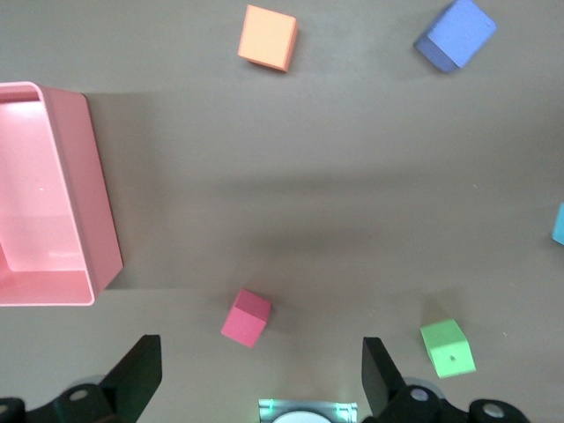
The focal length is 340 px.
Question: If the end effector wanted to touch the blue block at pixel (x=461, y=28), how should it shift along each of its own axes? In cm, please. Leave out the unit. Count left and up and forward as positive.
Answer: [-22.3, 26.5, 26.8]

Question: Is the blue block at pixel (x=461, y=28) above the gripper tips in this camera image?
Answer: yes

